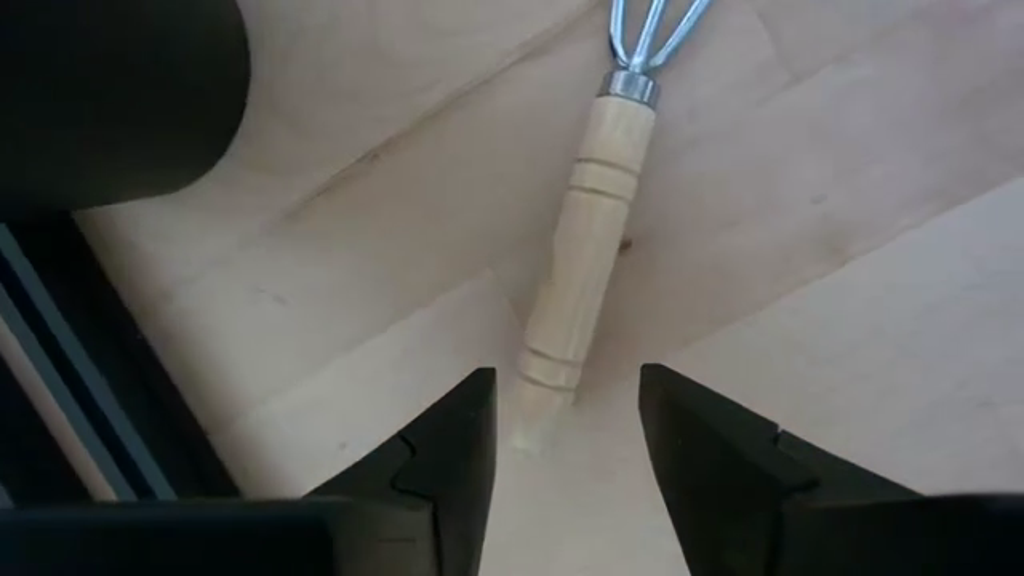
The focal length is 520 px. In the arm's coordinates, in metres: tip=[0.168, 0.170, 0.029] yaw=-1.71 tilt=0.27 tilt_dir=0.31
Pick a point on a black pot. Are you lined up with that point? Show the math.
Black pot: pixel (125, 69)
Where the gripper would land: (566, 358)
Error right in the picture ≈ -0.097 m
Error up in the picture ≈ 0.068 m
Picture right, in the arm's axes = (cos(yaw), sin(yaw)) = (cos(-1.71), sin(-1.71)) = (-0.139, -0.990)
Picture up, in the arm's axes = (-sin(yaw), cos(yaw)) = (0.990, -0.139)
Move = error right × picture right + error up × picture up = -0.097 × (-0.139, -0.990) + 0.068 × (0.990, -0.139) = (0.081, 0.087) m
New position = tip + move = (0.168, 0.170) + (0.081, 0.087) = (0.249, 0.257) m
Distance to move = √(0.081² + 0.087²) = 0.119 m
Lined up (within 0.02 m)? 0.119 ≥ 0.02, so no
